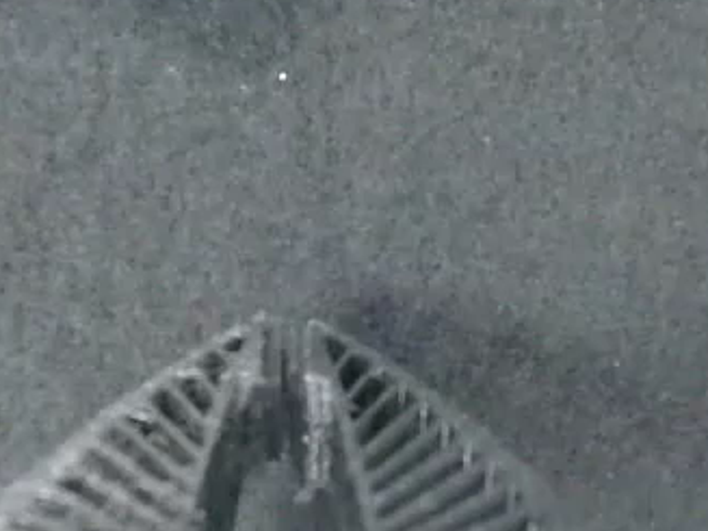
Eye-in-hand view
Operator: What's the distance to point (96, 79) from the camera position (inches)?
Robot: ~5.3 inches
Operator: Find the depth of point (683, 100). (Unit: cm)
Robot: ~14.0 centimeters
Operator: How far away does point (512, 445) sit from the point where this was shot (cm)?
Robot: ~13.5 centimeters
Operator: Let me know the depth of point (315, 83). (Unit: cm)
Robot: ~13.7 centimeters
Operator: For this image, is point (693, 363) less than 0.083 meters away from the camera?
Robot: No
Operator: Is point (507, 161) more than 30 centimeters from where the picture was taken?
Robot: No
